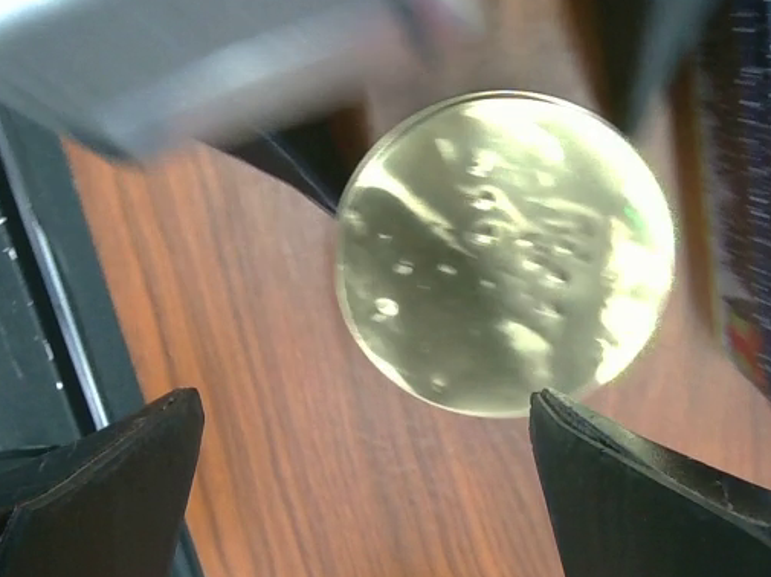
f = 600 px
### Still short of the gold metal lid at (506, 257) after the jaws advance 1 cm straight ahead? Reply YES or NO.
YES

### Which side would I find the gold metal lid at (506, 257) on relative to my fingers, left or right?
right

